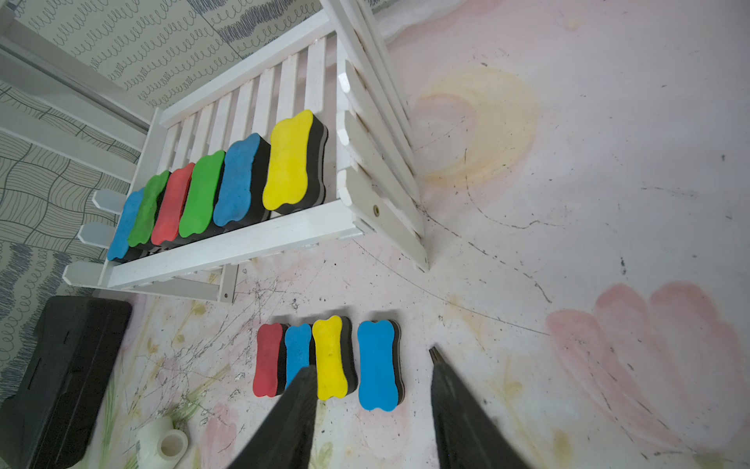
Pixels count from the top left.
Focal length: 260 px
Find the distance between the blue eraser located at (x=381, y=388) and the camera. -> 9.2 in
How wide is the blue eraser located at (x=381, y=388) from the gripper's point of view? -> 1.4 in
